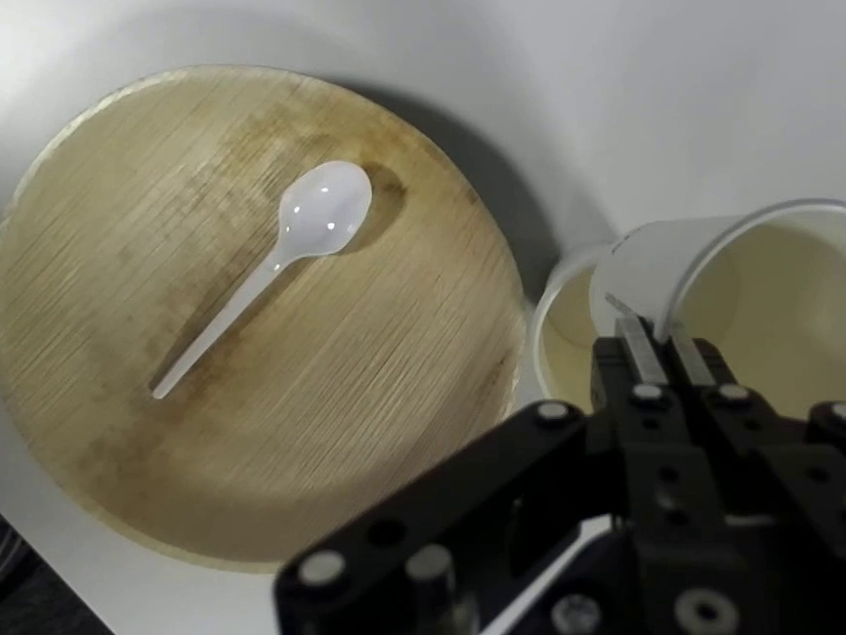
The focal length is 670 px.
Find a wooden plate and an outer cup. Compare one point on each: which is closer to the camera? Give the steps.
Wooden plate: pixel (354, 379), depth ≈ 35.4 cm
Outer cup: pixel (796, 281), depth ≈ 22.0 cm
Comparison: 22.0 < 35.4
Answer: outer cup
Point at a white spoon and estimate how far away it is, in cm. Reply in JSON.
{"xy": [327, 198], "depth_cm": 31.6}
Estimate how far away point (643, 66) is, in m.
0.327
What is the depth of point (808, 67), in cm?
33.1
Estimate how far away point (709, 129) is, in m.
0.335
